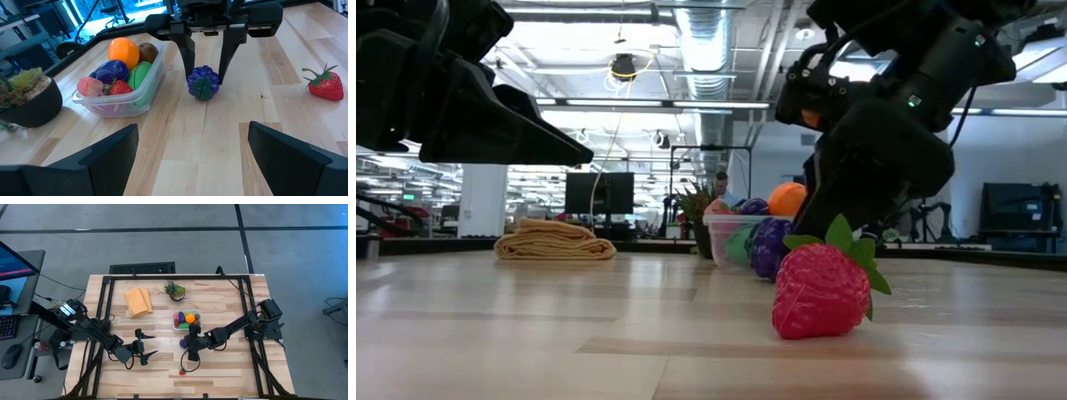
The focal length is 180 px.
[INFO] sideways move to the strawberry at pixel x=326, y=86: right 17 centimeters
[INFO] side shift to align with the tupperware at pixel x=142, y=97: left 6 centimeters
